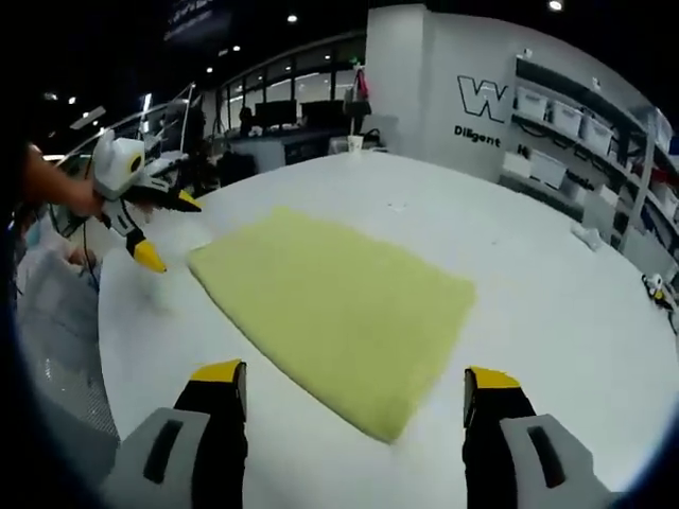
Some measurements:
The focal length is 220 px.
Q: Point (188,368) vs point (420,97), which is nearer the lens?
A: point (188,368)
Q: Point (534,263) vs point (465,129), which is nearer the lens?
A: point (534,263)
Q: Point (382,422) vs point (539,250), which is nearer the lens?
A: point (382,422)
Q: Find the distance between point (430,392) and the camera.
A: around 165 mm
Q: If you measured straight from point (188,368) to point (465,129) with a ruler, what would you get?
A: around 2725 mm
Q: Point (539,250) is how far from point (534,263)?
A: around 78 mm
